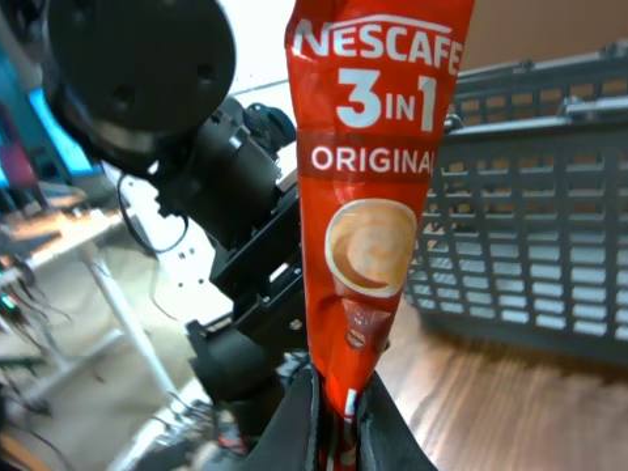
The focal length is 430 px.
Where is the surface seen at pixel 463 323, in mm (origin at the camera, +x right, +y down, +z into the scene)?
(181, 106, 500)

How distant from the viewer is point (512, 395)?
0.424m

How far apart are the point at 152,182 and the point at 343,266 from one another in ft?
0.565

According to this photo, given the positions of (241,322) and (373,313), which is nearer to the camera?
(373,313)

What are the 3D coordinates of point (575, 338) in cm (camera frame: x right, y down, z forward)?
(26.9, 10.6, 41.9)

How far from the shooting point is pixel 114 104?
0.141 m

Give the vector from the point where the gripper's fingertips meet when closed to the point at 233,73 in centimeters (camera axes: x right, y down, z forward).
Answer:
(-3.4, -9.2, 5.7)

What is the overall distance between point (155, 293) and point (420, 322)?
2148 millimetres

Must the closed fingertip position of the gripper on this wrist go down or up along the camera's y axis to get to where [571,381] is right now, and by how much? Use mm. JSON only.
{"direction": "down", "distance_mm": 115}

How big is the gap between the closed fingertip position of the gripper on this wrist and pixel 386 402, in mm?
21

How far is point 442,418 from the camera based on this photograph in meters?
0.426

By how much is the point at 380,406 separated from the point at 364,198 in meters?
0.036

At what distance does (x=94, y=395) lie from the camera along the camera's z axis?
1.830 meters

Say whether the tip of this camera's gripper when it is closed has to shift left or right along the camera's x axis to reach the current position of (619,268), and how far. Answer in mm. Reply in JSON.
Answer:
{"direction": "right", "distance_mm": 259}

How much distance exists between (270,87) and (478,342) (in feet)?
8.405

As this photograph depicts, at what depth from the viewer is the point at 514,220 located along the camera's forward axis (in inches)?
14.87

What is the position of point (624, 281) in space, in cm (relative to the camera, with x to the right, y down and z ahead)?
(27.3, 4.1, 35.4)

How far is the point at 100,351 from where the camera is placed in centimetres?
212.4

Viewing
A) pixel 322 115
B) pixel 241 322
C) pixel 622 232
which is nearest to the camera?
pixel 322 115

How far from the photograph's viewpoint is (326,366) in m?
0.082

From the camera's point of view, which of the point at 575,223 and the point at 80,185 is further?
the point at 80,185

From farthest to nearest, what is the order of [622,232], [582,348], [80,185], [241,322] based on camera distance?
[80,185] → [582,348] → [622,232] → [241,322]

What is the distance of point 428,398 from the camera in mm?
454

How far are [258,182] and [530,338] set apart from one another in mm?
377

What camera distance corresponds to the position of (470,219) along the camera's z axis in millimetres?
406

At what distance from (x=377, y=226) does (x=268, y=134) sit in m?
2.423

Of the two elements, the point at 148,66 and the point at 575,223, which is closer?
the point at 148,66
